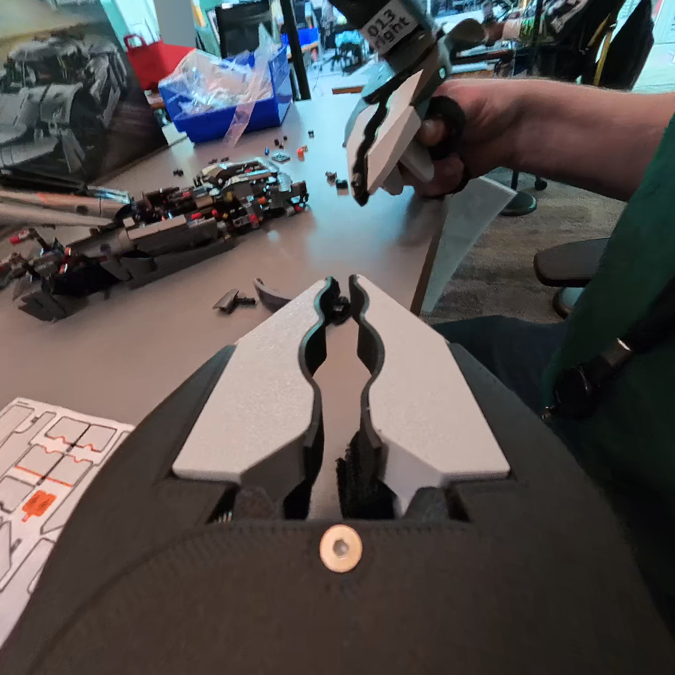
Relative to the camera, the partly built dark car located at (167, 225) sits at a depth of 30 cm.
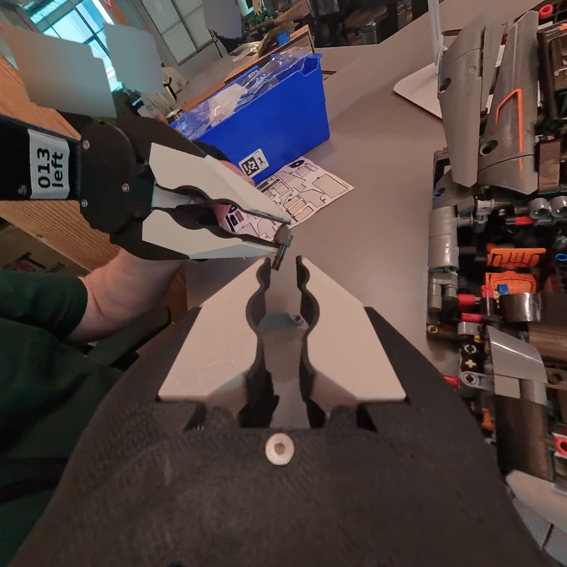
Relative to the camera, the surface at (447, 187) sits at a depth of 17 cm.
